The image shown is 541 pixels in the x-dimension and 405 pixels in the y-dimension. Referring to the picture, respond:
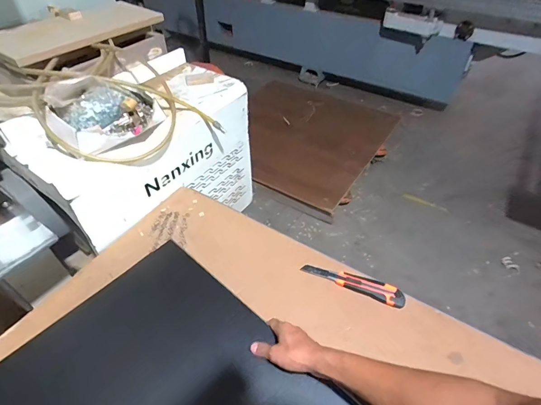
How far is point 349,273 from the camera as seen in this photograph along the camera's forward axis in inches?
28.70

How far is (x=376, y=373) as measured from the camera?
44.9 cm

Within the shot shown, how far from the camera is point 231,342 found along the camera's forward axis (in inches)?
23.91

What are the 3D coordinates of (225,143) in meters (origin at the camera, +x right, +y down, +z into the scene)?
(-0.143, -0.184, 1.068)

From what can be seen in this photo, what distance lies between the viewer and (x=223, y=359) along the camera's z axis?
0.594 meters

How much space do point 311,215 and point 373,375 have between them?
4.987ft

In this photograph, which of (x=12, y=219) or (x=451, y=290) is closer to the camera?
(x=12, y=219)

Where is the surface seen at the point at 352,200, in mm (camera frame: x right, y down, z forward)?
(519, -13, 2147)

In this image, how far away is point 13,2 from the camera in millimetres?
981

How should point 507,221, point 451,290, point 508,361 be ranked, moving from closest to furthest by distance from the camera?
point 508,361 → point 451,290 → point 507,221

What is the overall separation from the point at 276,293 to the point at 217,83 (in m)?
0.636

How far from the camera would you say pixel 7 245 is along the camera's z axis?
833 millimetres

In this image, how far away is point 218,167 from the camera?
1085mm

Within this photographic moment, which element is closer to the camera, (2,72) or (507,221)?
(2,72)

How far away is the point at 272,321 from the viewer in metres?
0.622

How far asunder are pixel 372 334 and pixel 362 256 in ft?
3.935

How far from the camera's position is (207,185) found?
1.061m

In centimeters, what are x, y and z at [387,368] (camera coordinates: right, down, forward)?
(15.5, 21.9, 44.8)

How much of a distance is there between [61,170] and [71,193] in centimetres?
6.6

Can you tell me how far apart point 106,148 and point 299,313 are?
0.546 m

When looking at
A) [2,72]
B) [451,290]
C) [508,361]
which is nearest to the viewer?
[508,361]

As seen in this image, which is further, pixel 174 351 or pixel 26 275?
pixel 26 275

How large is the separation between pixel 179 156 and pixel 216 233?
0.786 feet
